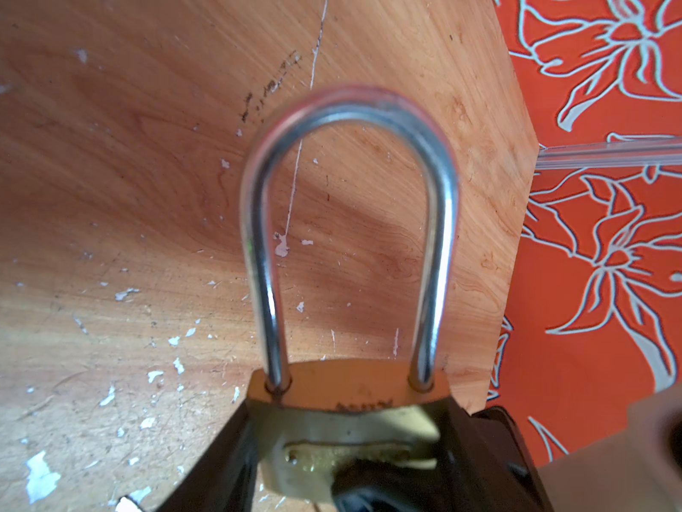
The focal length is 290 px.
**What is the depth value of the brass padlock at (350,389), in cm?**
Maybe 8.1 cm.

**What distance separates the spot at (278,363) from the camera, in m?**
The camera is 0.081 m from the spot at (278,363).

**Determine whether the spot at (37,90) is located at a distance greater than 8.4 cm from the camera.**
yes

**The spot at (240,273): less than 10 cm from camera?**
no

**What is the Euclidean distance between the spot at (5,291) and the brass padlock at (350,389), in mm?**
Somewhere around 131 mm.

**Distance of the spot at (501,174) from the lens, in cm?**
That's 45.8 cm.

